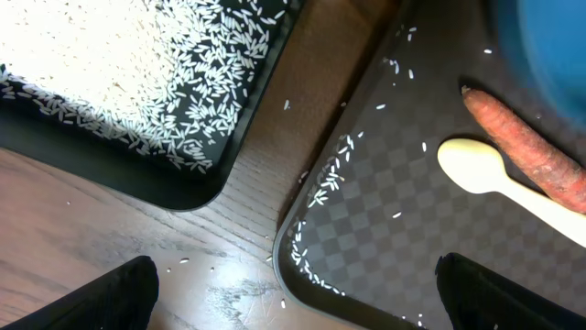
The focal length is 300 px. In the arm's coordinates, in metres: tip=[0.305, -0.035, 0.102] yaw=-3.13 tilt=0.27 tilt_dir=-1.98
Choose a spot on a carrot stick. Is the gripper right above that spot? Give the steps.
Carrot stick: at (558, 174)
Going straight down, the gripper lands at: (275, 182)
Offset right in the image ≈ 0.182 m
Offset up in the image ≈ 0.010 m
Image right, in the arm's axes = (cos(yaw), sin(yaw)) = (cos(-3.13), sin(-3.13)) = (-1.000, -0.012)
Image up, in the arm's axes = (-sin(yaw), cos(yaw)) = (0.012, -1.000)
Move = offset right × image right + offset up × image up = 0.182 × (-1.000, -0.012) + 0.010 × (0.012, -1.000) = (-0.182, -0.012) m
Target = tip + move = (0.305, -0.035) + (-0.182, -0.012) = (0.123, -0.047) m
Distance to move = √((-0.182)² + (-0.012)²) = 0.182 m
Lined up (within 0.02 m)? 0.182 ≥ 0.02, so no
